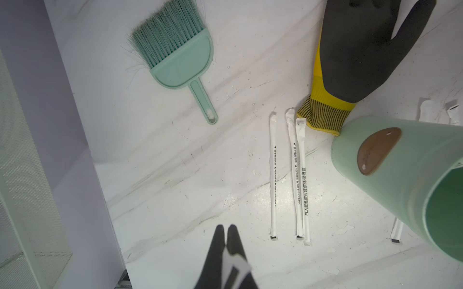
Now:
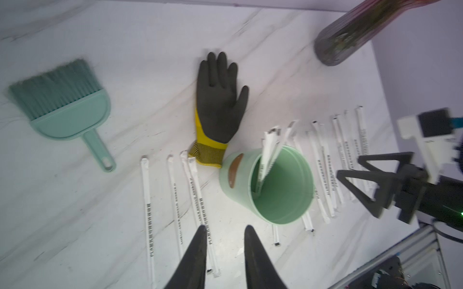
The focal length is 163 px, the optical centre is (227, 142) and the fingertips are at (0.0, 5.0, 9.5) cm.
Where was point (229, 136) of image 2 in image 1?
[365, 91]
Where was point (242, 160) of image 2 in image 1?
[399, 141]
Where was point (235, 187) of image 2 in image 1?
[372, 174]
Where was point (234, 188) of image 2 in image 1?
[369, 176]
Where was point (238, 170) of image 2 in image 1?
[388, 154]
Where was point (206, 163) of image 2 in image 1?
[319, 128]
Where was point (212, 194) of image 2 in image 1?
[317, 165]
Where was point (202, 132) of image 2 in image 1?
[322, 85]
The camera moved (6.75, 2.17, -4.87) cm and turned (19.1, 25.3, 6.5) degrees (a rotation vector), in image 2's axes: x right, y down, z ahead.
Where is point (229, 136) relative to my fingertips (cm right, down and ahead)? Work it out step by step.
In image 1: (365, 91)
Lens distortion: small
Without the rotation = (365, 91) rotated by (-19.1, -25.3, -6.5) degrees = (265, 144)
Disparity in x = 265 - 229 = 36 px
Pixels from centre = 265 - 227 = 38 px
Depth = (focal length * move right - pixels from centre * move ahead) / disparity = (163 * 6.75 - 38 * (-4.87)) / 36 = (1100.25 - (-185.06)) / 36 = 1285.31 / 36 = 35.7 cm
Right of the camera = (x - centre x) * depth / focal length = (229 - 227) * 35.7 / 163 = 0.4 cm
Down from the camera = (y - centre y) * depth / focal length = (136 - 142) * 35.7 / 163 = -1.3 cm
Offset = (right, down, depth) - fingertips = (0.4, -1.3, 35.7) - (0.0, 5.0, 9.5) = (0.4, -6.3, 26.2) cm
Between the fingers? no
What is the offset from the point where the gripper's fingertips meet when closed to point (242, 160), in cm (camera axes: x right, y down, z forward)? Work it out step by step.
In image 1: (399, 141)
Lens distortion: small
Without the rotation = (399, 141) rotated by (-19.1, -25.3, -6.5) degrees = (295, 179)
Disparity in x = 295 - 242 = 53 px
Pixels from centre = 295 - 227 = 68 px
Depth = (focal length * move right - pixels from centre * move ahead) / disparity = (163 * 6.75 - 68 * (-4.87)) / 53 = (1100.25 - (-331.16)) / 53 = 1431.41 / 53 = 27.0 cm
Right of the camera = (x - centre x) * depth / focal length = (242 - 227) * 27.0 / 163 = 2.5 cm
Down from the camera = (y - centre y) * depth / focal length = (160 - 142) * 27.0 / 163 = 3.0 cm
Offset = (right, down, depth) - fingertips = (2.5, 3.0, 27.0) - (0.0, 5.0, 9.5) = (2.5, -2.0, 17.5) cm
Between the fingers? no
